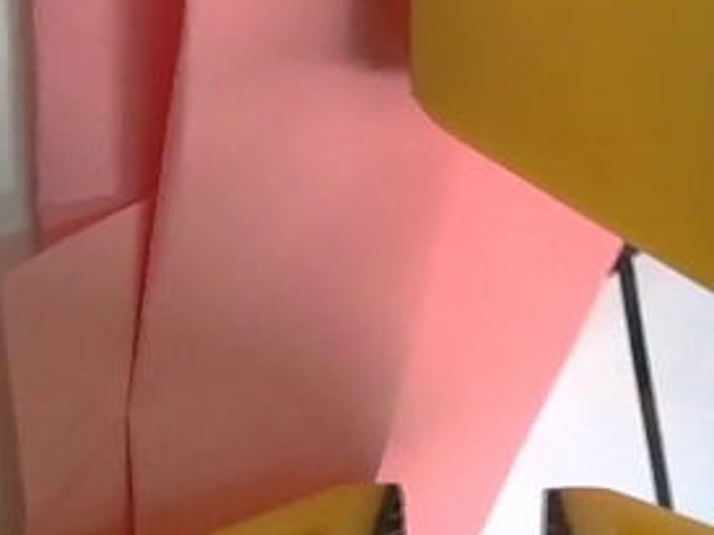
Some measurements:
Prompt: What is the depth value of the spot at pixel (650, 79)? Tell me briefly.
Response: Somewhere near 2.8 inches.

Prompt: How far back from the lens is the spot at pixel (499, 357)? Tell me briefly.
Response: 4.7 inches, roughly.

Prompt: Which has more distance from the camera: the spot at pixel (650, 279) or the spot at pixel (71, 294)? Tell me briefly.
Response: The spot at pixel (650, 279), I'd say.

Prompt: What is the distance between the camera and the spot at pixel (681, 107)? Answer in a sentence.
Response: It's about 2.7 inches away.

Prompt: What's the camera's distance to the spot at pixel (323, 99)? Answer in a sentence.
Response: It's roughly 3.7 inches from the lens.

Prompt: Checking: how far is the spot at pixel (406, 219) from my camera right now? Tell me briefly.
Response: 4.1 inches from the camera.

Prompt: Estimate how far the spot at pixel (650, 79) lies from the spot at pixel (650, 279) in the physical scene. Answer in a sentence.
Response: It comes to 3.1 inches.

